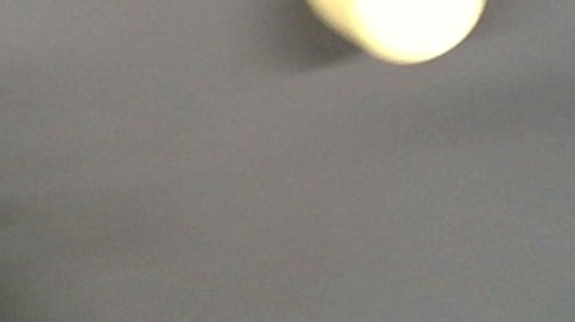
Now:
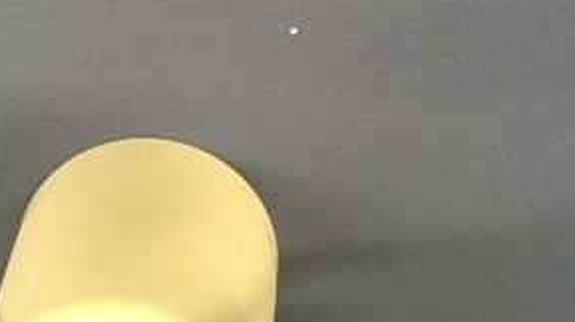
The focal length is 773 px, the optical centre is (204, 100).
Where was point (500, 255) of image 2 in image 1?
out of view
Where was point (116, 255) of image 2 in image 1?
out of view
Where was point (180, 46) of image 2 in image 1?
out of view
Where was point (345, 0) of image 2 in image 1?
out of view
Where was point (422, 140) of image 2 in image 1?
out of view
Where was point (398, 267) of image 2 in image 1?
out of view
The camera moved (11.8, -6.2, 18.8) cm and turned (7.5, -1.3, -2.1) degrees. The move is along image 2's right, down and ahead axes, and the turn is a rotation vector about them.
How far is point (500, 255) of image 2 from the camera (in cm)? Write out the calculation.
Match in image 1: out of view, so can't triangulate
Depth by eye ≈ 23.0 cm
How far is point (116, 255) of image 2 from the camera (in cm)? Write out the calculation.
Match in image 1: out of view, so can't triangulate
Depth by eye ≈ 16.4 cm
